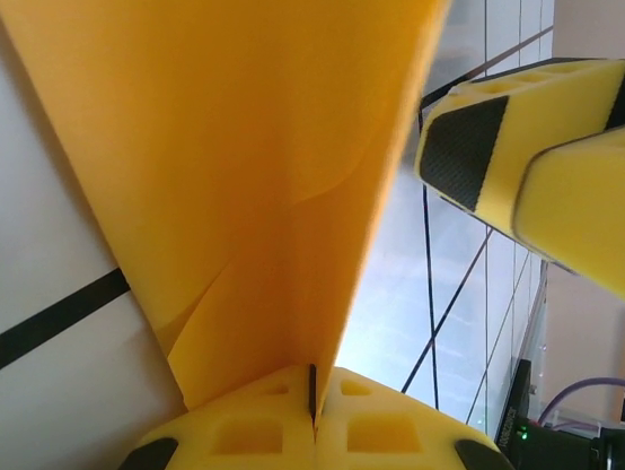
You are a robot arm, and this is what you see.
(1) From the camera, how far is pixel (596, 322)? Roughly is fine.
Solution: 64 centimetres.
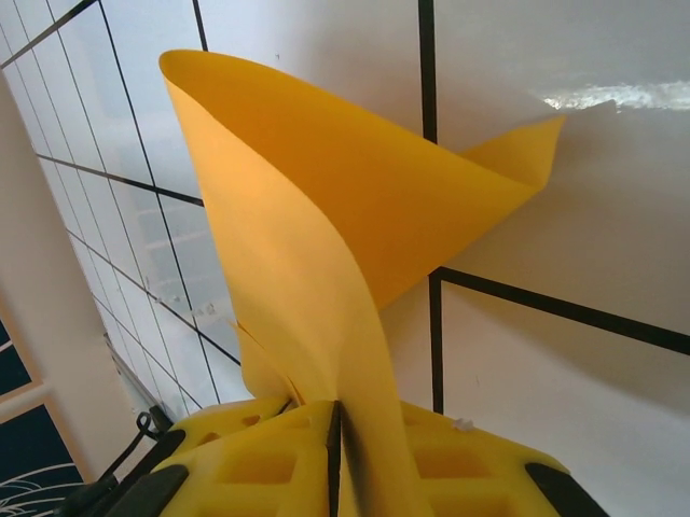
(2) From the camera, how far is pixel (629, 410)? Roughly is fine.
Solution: 9 centimetres.
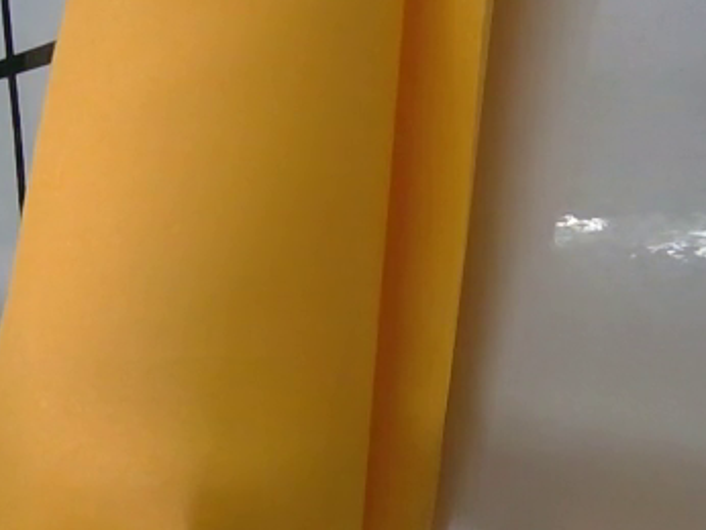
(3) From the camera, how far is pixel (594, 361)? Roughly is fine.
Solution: 8 centimetres.
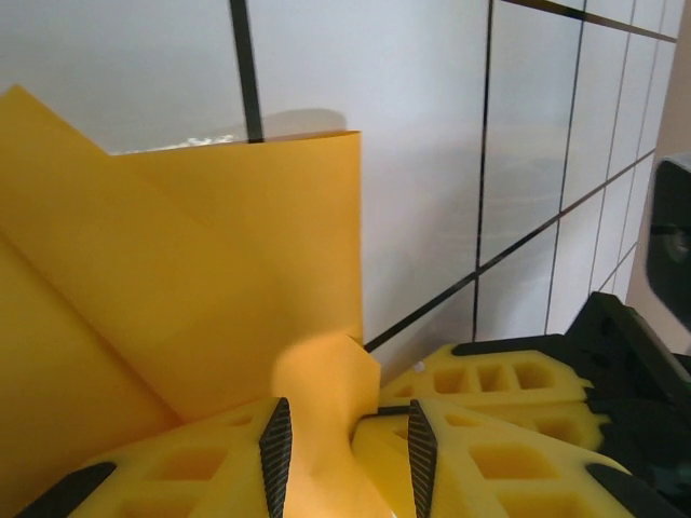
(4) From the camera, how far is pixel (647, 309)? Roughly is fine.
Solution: 56 centimetres.
